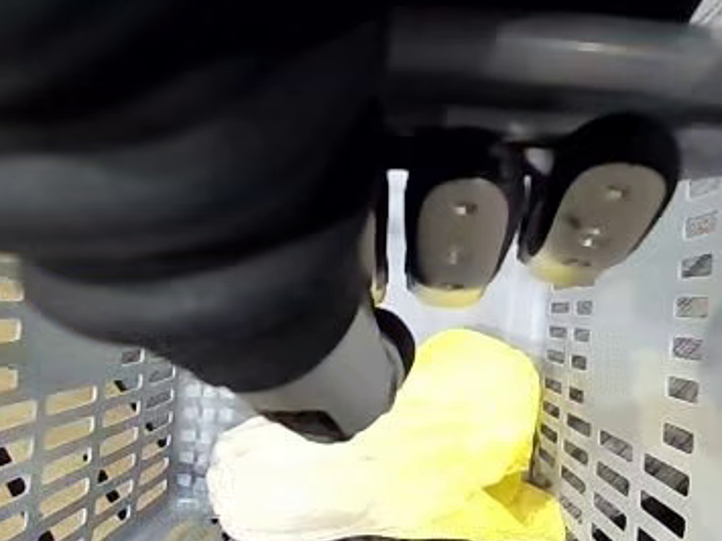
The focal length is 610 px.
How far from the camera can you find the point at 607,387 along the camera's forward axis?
284 millimetres

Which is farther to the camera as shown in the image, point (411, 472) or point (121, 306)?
point (411, 472)

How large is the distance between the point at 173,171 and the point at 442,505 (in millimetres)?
311

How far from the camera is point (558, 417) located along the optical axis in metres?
0.336

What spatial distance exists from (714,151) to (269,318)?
0.209 ft

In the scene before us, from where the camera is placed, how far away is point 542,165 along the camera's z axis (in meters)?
0.091

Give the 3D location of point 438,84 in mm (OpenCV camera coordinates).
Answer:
(9, -22, 76)

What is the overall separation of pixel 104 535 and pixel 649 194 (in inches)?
12.37

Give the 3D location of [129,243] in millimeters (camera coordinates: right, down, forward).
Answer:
(-22, -2, 57)

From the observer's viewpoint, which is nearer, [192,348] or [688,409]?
[192,348]

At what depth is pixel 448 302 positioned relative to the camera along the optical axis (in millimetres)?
118

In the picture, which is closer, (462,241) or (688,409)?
(462,241)

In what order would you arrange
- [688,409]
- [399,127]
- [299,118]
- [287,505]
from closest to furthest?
[299,118] → [399,127] → [688,409] → [287,505]

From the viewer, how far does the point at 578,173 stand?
83mm

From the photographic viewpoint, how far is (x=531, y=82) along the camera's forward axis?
0.076m

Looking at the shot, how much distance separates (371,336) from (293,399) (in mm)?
15

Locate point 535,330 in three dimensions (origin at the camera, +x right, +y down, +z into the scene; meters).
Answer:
(0.107, 0.037, 0.377)

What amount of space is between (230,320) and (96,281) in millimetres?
14

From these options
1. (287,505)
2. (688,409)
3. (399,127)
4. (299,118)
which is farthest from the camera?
(287,505)

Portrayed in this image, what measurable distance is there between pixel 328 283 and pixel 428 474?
0.288m

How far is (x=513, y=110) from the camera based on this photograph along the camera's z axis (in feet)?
0.262

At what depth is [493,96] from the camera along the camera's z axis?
7.8 cm

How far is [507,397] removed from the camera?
0.350 meters
